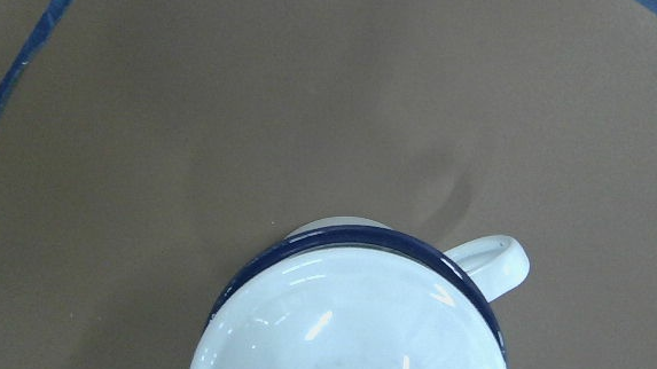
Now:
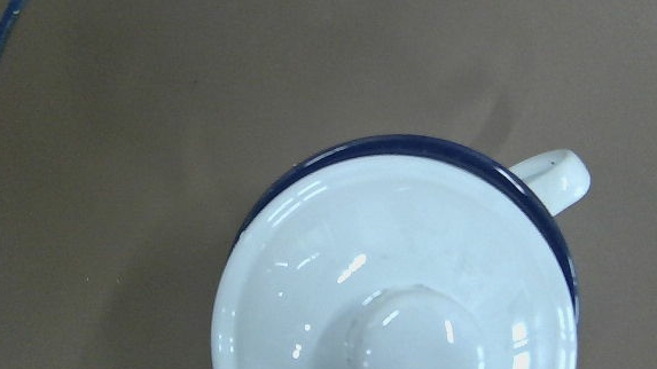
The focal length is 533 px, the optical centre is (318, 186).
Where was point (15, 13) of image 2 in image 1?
[23, 63]
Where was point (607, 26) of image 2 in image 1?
[559, 120]
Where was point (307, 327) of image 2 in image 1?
out of view
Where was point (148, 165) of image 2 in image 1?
[136, 213]
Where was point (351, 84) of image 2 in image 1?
[329, 153]
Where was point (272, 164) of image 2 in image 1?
[251, 220]
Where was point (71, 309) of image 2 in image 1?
[53, 342]
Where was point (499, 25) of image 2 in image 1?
[464, 111]
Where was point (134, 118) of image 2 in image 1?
[127, 169]
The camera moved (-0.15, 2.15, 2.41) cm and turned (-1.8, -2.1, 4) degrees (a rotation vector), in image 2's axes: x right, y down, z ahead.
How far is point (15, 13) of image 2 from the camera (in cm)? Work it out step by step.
In image 1: (23, 63)
Lens distortion: small
With the camera's turn undone = (23, 63) rotated by (1.8, 2.1, -4) degrees = (38, 68)
Parallax in y = 68 - 13 = 55 px
Pixels from centre = 68 - 186 = -118 px
Depth = (focal length × move down - pixels from centre × move ahead) / parallax = (533 × 2.15 - (-118) × 2.41) / 55 = (1145.95 - (-284.38)) / 55 = 1430.33 / 55 = 26.0 cm
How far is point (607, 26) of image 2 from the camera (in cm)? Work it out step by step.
In image 1: (559, 120)
Lens distortion: small
With the camera's turn undone = (559, 120) rotated by (1.8, 2.1, -4) degrees = (578, 84)
Parallax in y = 84 - 26 = 58 px
Pixels from centre = 84 - 186 = -102 px
Depth = (focal length × move down - pixels from centre × move ahead) / parallax = (533 × 2.15 - (-102) × 2.41) / 58 = (1145.95 - (-245.82)) / 58 = 1391.77 / 58 = 24.0 cm
